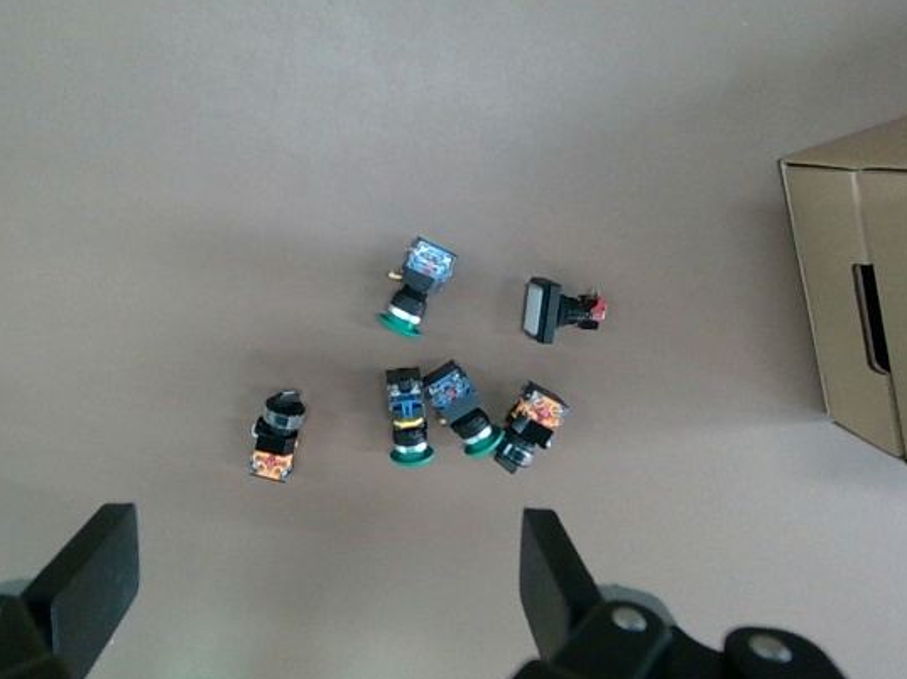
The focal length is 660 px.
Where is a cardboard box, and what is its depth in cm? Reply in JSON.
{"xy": [850, 188], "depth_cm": 46.8}
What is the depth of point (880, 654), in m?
0.650
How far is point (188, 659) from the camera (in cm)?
63.5
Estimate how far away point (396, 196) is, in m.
0.545
